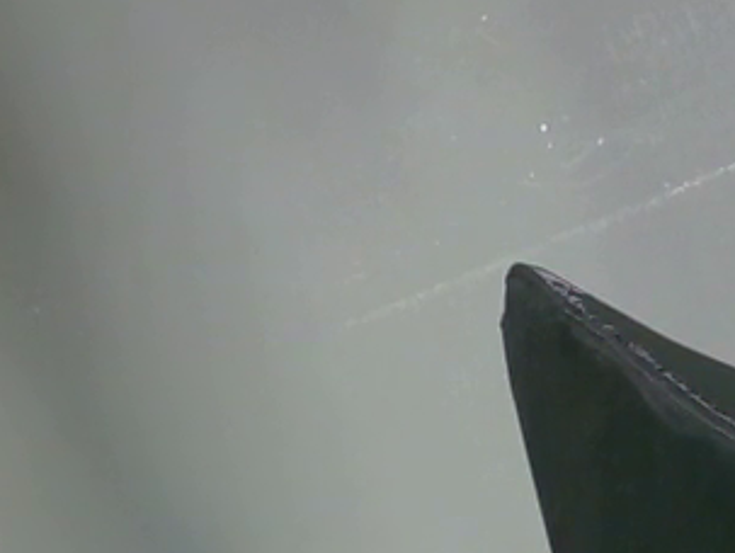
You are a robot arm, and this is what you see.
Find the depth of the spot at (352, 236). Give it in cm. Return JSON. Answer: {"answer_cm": 35.3}
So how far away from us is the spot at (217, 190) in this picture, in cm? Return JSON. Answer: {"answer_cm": 34.2}
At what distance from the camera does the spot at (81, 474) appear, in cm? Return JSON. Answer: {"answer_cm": 36.8}
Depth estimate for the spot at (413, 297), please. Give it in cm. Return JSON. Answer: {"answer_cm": 36.3}
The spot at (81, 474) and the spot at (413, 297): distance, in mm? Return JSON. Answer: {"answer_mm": 146}
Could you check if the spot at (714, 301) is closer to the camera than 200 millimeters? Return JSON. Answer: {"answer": false}
